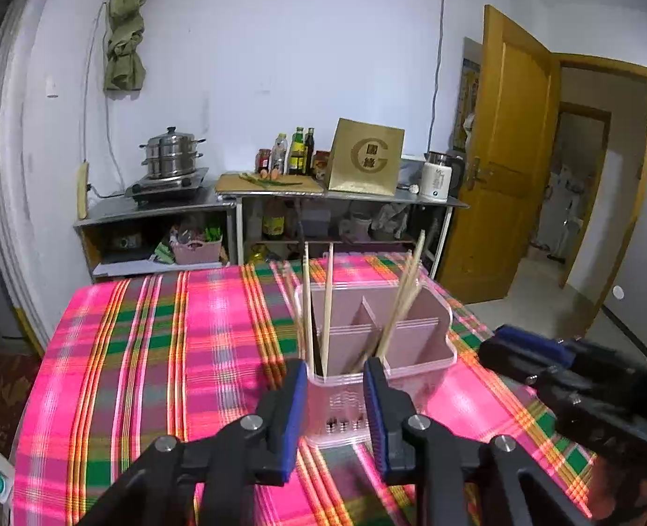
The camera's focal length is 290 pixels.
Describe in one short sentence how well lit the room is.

The room is lit well enough to see its contents clearly.

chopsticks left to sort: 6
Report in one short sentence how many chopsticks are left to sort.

There are 6 chopsticks left to sort.

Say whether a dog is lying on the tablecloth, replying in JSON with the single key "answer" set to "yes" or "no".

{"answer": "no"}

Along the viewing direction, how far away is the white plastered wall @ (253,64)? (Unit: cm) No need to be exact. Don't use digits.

One hundred twenty-one centimetres

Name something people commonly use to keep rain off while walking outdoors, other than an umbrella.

A raincoat

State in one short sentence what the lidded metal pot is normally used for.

It is normally used for cooking food.

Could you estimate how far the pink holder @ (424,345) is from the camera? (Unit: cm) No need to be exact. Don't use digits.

Twenty-nine centimetres

